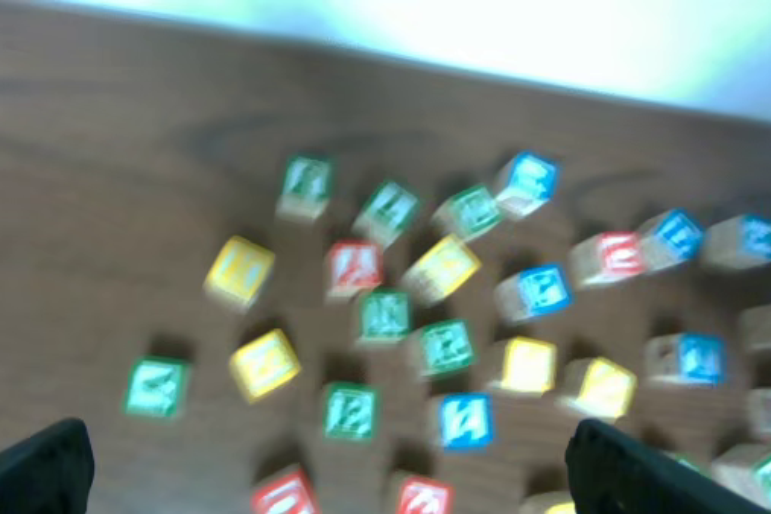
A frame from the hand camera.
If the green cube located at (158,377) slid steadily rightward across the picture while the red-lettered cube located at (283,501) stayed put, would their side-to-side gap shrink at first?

yes

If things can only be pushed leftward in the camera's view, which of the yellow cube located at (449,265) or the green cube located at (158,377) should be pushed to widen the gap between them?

the green cube

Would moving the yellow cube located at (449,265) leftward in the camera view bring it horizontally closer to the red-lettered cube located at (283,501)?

yes

